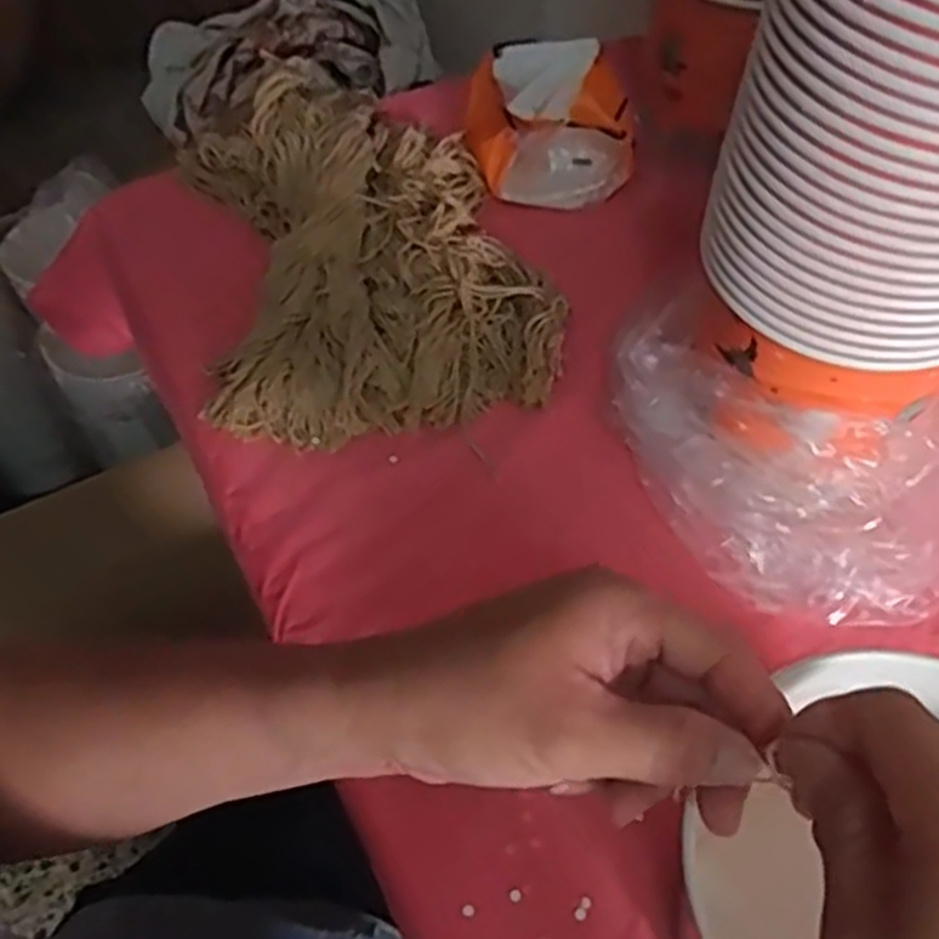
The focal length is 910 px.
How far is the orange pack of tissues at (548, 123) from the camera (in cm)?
71.7
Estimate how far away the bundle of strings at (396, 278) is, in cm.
65.2
